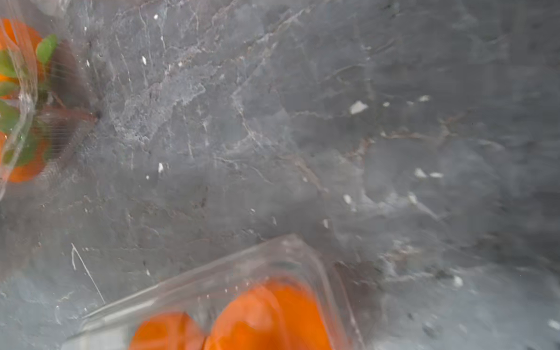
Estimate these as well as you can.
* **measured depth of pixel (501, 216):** 4.8 in
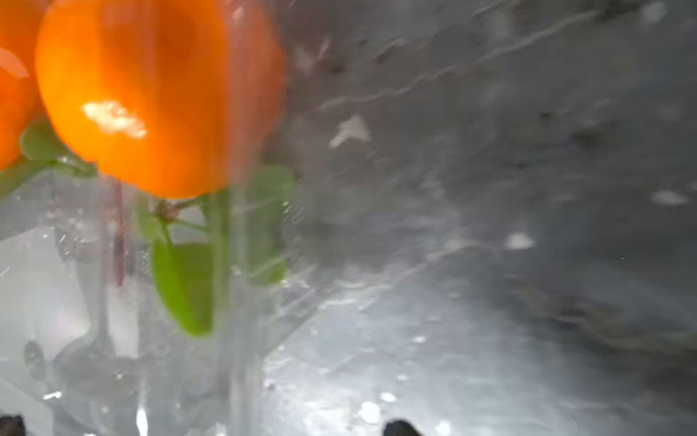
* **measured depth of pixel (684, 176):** 4.5 in
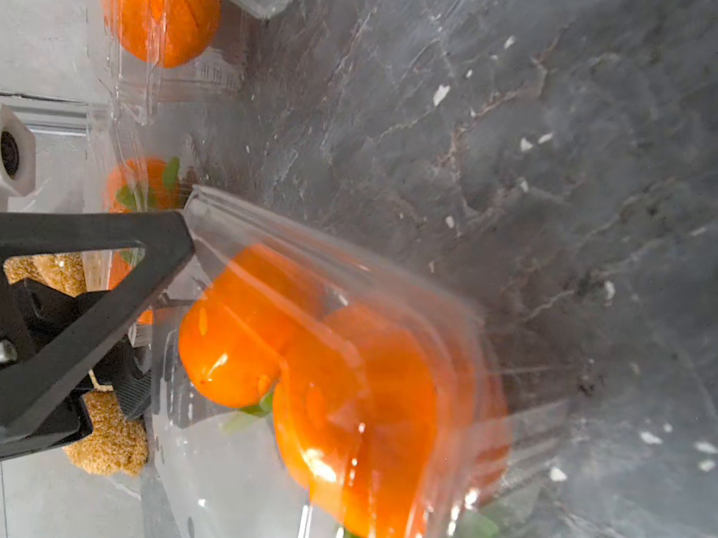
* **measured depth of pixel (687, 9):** 4.7 in
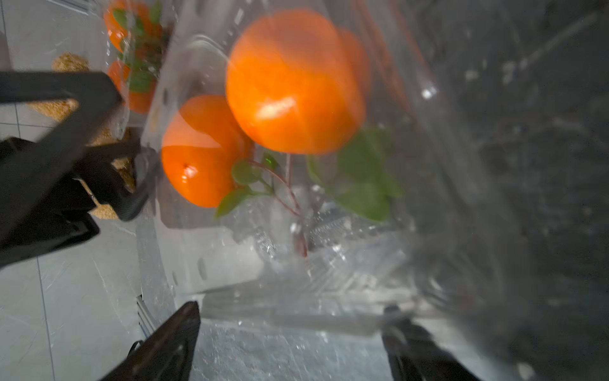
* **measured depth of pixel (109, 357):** 22.7 in
